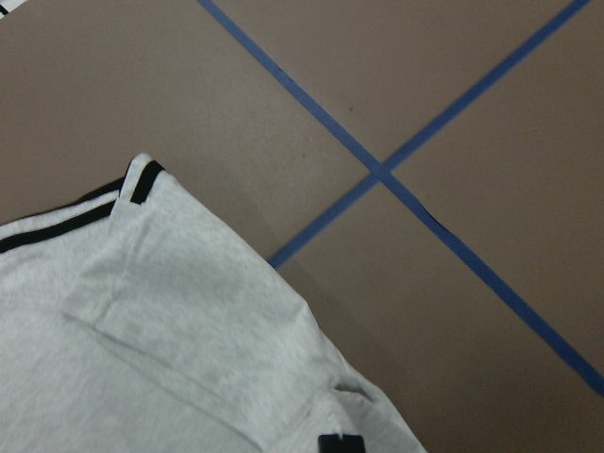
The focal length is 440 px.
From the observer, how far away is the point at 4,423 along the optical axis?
0.990ft

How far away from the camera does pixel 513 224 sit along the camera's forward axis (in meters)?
0.31

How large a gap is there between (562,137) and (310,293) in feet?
0.72

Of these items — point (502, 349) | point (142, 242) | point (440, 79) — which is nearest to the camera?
point (502, 349)

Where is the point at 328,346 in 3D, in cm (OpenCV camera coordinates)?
(1.5, 7.2, 25.7)

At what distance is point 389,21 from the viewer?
0.38 m

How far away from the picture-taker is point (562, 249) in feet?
0.97

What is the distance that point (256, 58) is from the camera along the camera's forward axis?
392 mm

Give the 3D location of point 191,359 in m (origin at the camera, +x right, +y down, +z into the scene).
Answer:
(-0.074, 0.089, 0.289)

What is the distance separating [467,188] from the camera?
321 mm

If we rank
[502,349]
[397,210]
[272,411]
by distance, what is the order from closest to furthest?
[272,411], [502,349], [397,210]

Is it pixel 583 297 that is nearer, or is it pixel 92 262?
pixel 583 297

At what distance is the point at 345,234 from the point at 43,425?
0.814ft

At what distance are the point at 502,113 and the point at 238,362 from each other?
10.55 inches

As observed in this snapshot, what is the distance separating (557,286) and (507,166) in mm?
92

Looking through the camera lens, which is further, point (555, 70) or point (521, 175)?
point (555, 70)

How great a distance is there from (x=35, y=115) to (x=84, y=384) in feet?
0.85

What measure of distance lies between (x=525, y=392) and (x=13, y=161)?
1.466ft

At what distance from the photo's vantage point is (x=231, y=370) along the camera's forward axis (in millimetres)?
280

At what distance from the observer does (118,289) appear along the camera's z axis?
30.3cm

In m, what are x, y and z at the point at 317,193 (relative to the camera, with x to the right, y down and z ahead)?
(0.011, -0.024, 0.338)

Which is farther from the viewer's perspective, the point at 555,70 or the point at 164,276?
the point at 555,70

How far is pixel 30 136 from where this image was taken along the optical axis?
399mm
